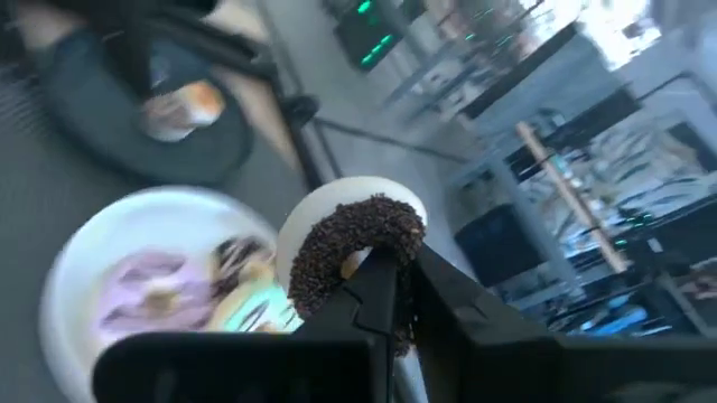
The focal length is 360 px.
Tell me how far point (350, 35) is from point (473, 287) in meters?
3.86

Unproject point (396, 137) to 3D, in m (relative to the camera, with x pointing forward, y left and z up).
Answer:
(3.271, -0.312, 0.576)

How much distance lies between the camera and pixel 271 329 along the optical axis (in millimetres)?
290

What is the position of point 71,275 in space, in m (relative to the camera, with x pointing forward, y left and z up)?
(0.241, 0.194, -0.050)

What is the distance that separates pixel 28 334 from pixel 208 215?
157mm

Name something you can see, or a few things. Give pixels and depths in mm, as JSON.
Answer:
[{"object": "chocolate-sprinkled donut", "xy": [355, 245], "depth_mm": 103}]

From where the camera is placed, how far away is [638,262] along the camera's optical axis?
3.01m

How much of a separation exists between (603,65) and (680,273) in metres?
1.94

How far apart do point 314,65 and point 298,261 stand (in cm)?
301.6

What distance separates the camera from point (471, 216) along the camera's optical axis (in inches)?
136.33

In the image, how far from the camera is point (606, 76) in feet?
10.82

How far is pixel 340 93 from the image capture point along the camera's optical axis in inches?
116.07

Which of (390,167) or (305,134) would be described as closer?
(305,134)

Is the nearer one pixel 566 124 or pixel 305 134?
pixel 305 134

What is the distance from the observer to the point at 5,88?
0.950 feet

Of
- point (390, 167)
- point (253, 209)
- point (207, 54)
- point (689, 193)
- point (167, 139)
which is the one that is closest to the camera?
point (167, 139)

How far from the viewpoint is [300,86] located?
2544 millimetres

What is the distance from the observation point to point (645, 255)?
118.78 inches
